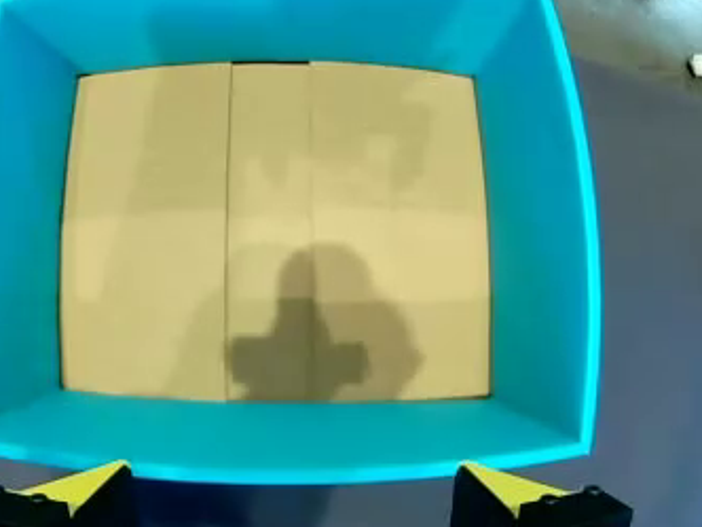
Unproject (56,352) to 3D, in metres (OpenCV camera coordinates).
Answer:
(-0.241, 0.070, 0.304)

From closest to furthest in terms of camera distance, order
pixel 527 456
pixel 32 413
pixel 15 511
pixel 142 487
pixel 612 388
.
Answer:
1. pixel 15 511
2. pixel 527 456
3. pixel 32 413
4. pixel 142 487
5. pixel 612 388

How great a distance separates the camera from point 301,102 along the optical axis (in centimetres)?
35.0

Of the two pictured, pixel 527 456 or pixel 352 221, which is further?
pixel 352 221

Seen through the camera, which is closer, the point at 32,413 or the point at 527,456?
the point at 527,456

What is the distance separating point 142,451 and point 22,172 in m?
0.219

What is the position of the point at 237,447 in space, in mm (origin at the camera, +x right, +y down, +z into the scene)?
(-60, 100, 223)

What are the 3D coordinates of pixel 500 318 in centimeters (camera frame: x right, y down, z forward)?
(12.0, 4.2, 34.4)

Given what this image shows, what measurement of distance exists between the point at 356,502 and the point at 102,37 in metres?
0.430

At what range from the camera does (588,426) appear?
0.217 metres

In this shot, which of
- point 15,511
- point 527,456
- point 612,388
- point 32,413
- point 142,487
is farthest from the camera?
point 612,388

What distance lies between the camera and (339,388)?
1.100 feet

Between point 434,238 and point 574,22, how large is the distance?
1.575 m

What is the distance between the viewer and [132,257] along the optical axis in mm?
324

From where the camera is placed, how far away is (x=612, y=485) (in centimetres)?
36.7

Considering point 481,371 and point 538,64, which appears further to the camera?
point 481,371

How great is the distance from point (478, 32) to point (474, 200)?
137 millimetres

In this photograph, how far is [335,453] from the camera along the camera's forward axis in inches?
8.72

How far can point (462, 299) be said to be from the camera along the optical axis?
35.5 centimetres

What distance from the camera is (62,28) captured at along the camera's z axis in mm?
252

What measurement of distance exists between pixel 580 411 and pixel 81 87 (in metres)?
0.454

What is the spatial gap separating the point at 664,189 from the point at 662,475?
0.315 m

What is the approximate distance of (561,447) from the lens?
0.699 feet
